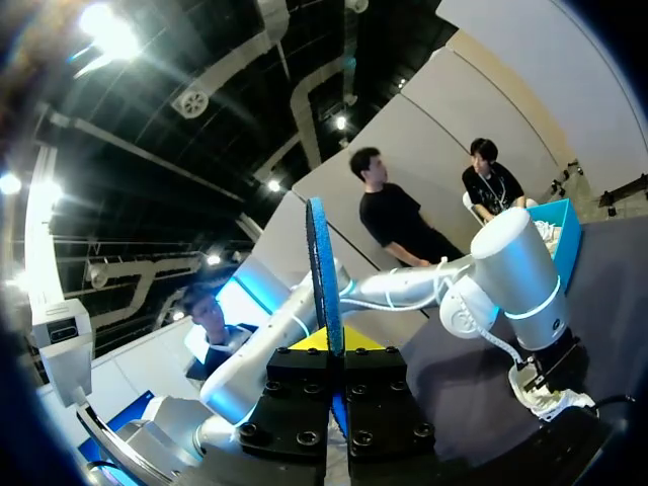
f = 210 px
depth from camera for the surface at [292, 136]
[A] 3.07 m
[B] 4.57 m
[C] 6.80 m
B
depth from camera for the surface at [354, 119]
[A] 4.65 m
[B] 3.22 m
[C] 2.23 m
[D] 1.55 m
A
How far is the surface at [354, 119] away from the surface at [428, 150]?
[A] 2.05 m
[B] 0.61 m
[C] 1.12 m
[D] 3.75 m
D
